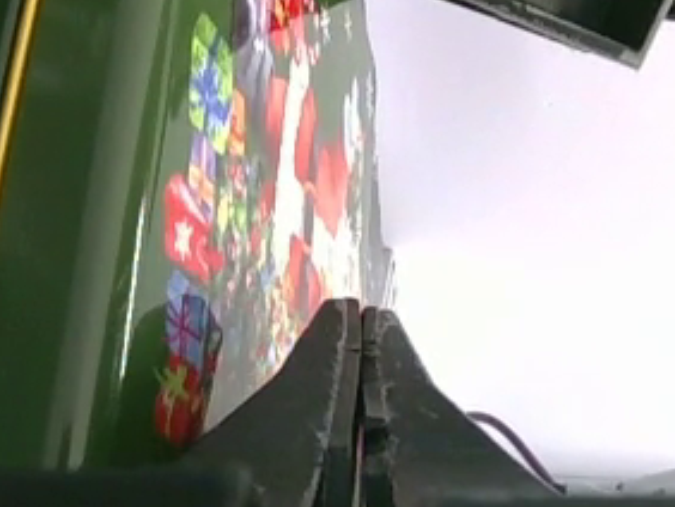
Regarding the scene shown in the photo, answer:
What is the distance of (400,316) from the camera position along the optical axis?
895mm

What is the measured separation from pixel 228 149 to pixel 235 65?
0.043 ft

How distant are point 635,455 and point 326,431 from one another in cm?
93.9

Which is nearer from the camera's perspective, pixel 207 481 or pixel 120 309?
pixel 207 481

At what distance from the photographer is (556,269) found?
835 mm

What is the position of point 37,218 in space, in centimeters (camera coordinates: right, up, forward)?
(-3.2, 0.4, 10.1)

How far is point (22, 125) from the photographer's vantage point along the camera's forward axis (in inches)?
4.11

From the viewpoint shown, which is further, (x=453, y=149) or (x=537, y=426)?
(x=537, y=426)

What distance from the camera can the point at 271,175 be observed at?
15.5 centimetres

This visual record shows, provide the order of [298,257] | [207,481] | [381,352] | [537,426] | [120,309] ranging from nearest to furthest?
1. [207,481]
2. [120,309]
3. [381,352]
4. [298,257]
5. [537,426]

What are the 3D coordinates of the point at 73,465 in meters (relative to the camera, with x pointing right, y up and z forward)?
(-0.026, -0.021, 0.093)

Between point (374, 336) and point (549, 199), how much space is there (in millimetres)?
691

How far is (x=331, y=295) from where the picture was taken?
0.659 feet

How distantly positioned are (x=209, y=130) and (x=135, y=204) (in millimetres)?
25

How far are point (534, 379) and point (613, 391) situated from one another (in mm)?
78

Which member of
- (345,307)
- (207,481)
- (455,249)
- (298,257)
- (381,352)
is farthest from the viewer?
(455,249)

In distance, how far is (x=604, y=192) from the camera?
2.564 feet

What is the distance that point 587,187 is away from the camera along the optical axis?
0.782m

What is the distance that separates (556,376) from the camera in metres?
0.912

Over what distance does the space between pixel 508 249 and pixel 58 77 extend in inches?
29.47

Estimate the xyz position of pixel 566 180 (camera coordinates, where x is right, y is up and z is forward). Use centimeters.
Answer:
(19.4, 6.2, 78.1)

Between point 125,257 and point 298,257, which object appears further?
point 298,257

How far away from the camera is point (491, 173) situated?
78.7 cm
